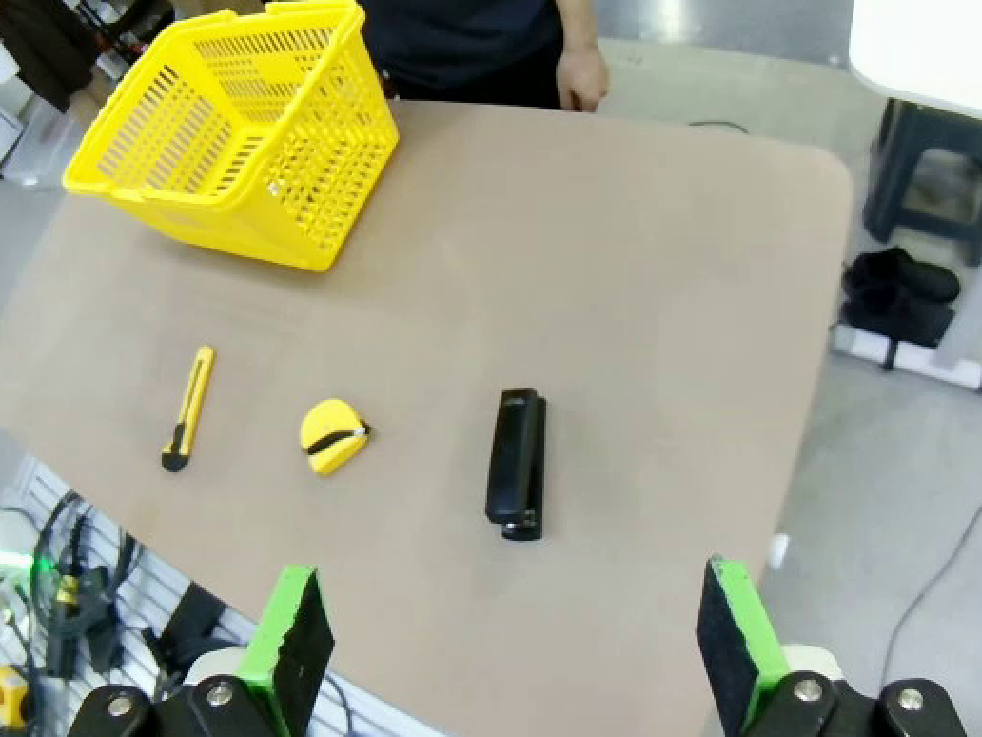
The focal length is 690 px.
**i need the depth for the stapler near [516, 459]
I need it in inches. No need to be exact.**
21 in

**In the real world, how long is the stapler near [516, 459]? I need it in inches. No need to be exact.**
5 in

**Would a 1 in slot accommodate the stapler near [516, 459] widthwise?**
nope

